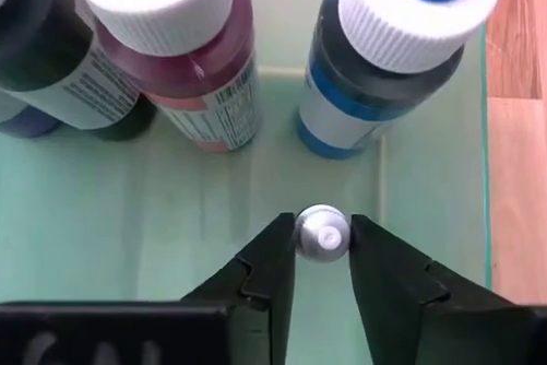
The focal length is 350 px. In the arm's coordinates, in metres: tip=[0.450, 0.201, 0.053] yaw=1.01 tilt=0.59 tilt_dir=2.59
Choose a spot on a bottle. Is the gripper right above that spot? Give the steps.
Bottle: at (20, 43)
Where the gripper would land: (327, 232)
Gap right in the image ≈ -0.067 m
Gap up in the image ≈ 0.036 m
Image right, in the arm's axes = (cos(yaw), sin(yaw)) = (cos(1.01), sin(1.01)) = (0.532, 0.847)
Image up, in the arm's axes = (-sin(yaw), cos(yaw)) = (-0.847, 0.532)
Move = gap right × image right + gap up × image up = -0.067 × (0.532, 0.847) + 0.036 × (-0.847, 0.532) = (-0.066, -0.038) m
Goal = tip + move = (0.450, 0.201) + (-0.066, -0.038) = (0.384, 0.163) m
Length of the move = √((-0.066)² + (-0.038)²) = 0.076 m
Lined up (within 0.02 m)? 0.076 ≥ 0.02, so no
